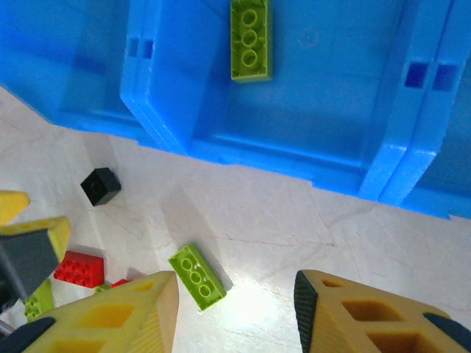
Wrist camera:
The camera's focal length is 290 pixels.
**Considering only the vertical axis of the image, is the lime-green lego located at x=188, y=264 down or up from the green lego located at x=251, y=15? Format: JSON**
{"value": "down"}

**Is the green lego located at x=251, y=15 offset to the right relative to the end effector? Format: JSON**
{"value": true}

**hey, is the gripper to the right of the lime-green lego located at x=188, y=264 right now? Format: JSON**
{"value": true}

